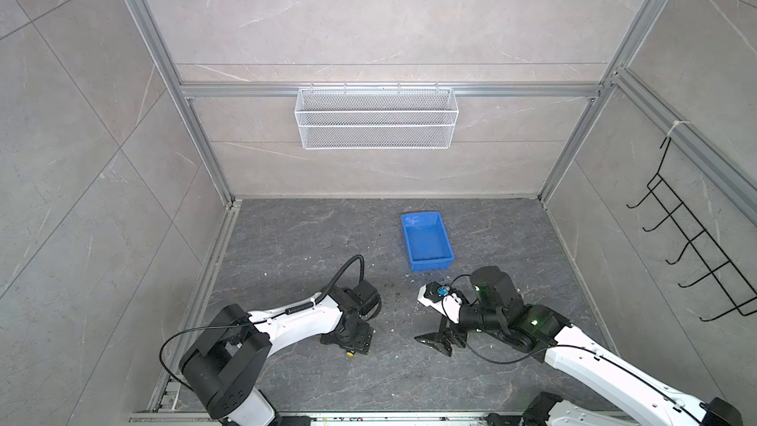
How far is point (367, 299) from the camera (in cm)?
72.7
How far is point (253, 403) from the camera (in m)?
0.567
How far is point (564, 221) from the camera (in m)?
1.187
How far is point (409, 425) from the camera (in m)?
0.768
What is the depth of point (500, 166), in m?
1.175
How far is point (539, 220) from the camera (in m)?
1.177
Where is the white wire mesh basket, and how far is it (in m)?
(425, 120), 0.905 m
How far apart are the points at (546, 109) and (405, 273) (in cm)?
65.9
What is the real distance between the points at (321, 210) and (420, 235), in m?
0.367
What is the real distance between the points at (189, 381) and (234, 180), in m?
0.884
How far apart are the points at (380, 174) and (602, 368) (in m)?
0.864
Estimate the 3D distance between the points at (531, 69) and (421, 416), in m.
0.947
